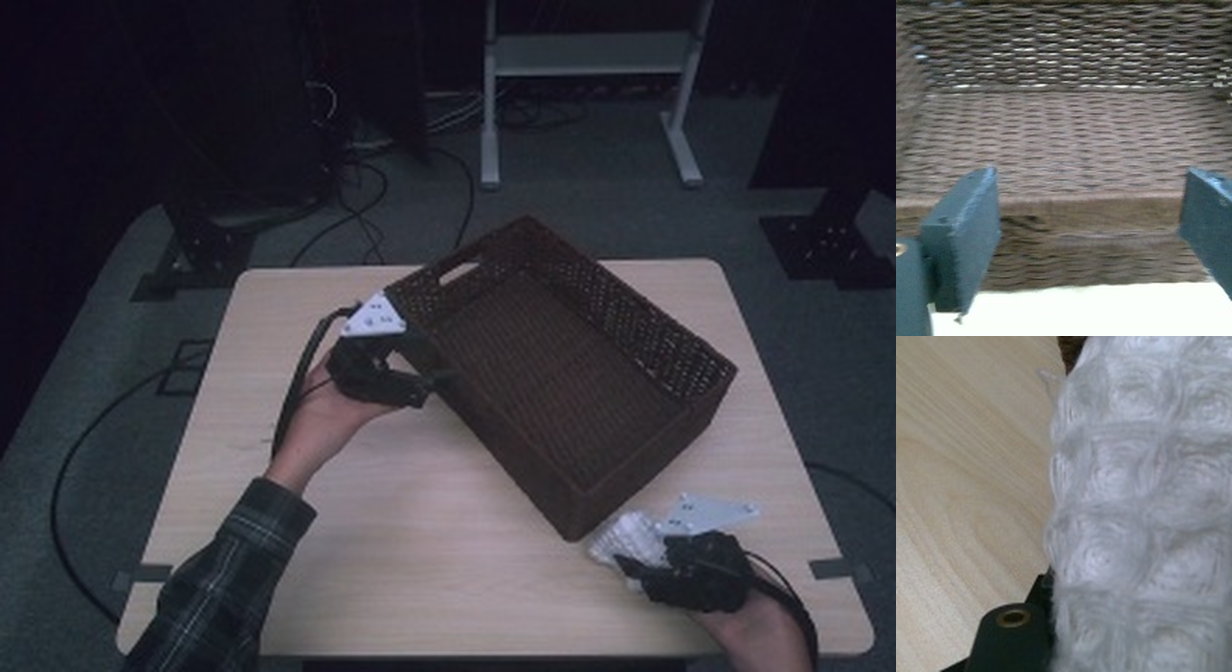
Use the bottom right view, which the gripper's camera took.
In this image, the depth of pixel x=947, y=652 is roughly 5.1 inches.
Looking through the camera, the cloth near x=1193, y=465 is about 2.6 inches away.
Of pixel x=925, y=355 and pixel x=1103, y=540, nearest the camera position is pixel x=1103, y=540.
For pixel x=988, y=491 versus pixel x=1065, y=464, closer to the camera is pixel x=1065, y=464.
